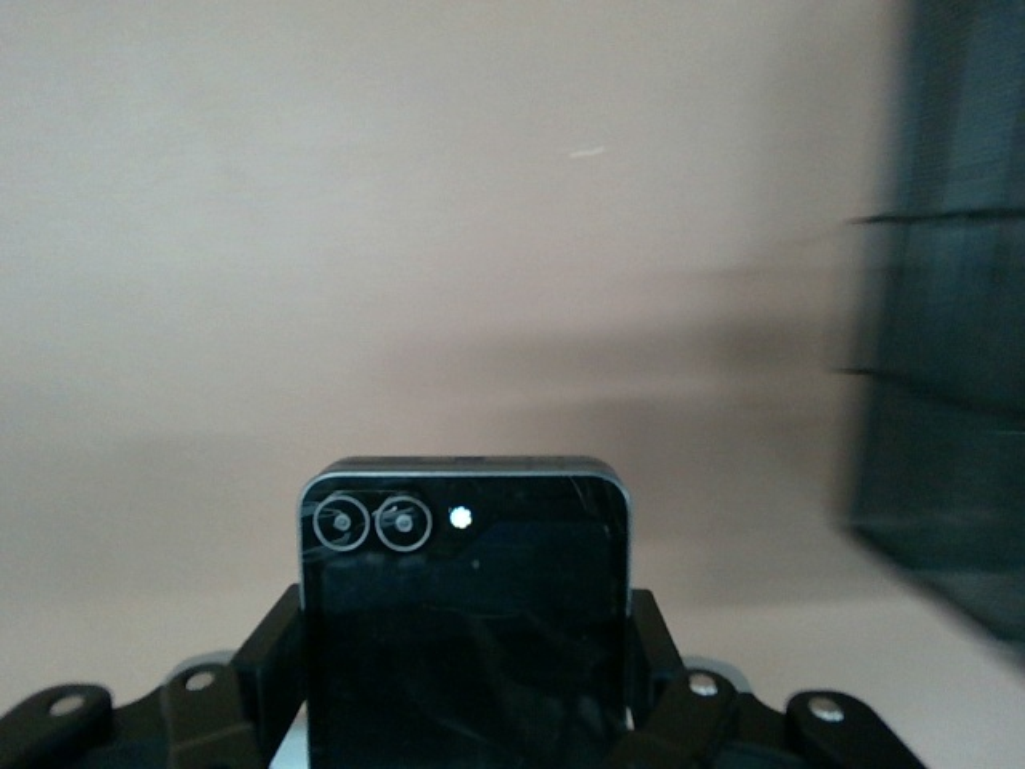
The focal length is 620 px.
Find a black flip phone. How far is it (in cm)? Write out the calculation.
Position in the image: (468, 577)
Edge pixels: (303, 612), (628, 612)
Size in the image = 628 − 303 = 325 px
Actual size ≈ 7.4 cm
Distance from the camera = focal length × actual size ÷ size in the image = 620 × 7.4 ÷ 325 = 14.1 cm
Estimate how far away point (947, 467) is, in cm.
29.8
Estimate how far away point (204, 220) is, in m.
0.322
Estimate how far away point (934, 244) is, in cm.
30.1
